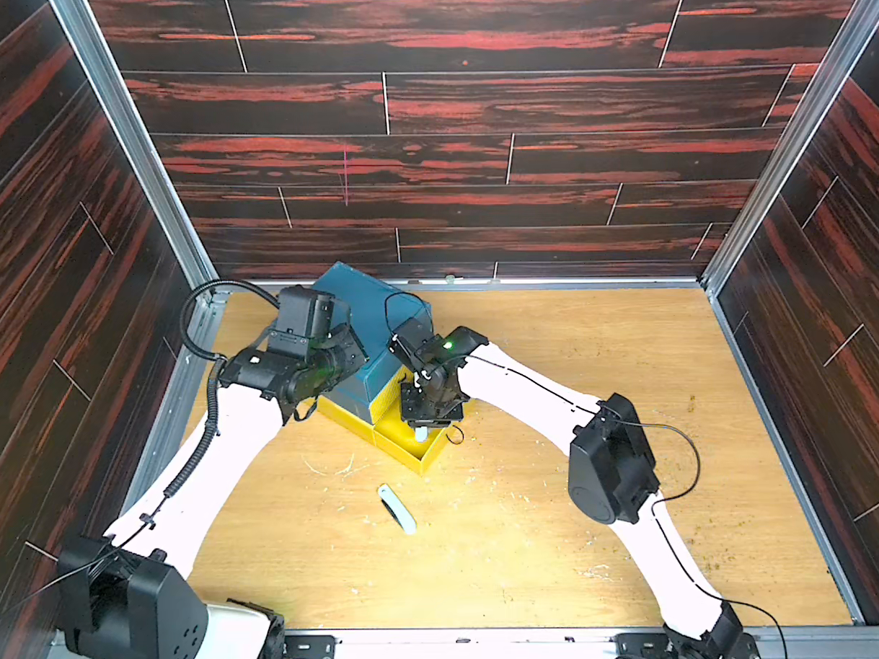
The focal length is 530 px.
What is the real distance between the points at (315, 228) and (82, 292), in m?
0.451
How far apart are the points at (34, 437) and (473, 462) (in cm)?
67.3
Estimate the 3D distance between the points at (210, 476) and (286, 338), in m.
0.188
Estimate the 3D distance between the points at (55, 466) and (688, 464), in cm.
103.4
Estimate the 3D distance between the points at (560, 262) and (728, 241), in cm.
35.6
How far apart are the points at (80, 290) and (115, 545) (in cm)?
56.8
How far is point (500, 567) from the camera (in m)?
0.846
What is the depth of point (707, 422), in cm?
100.3
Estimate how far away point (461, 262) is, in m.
1.208
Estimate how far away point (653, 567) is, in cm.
62.0
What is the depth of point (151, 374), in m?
1.045
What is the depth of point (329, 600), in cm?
81.8
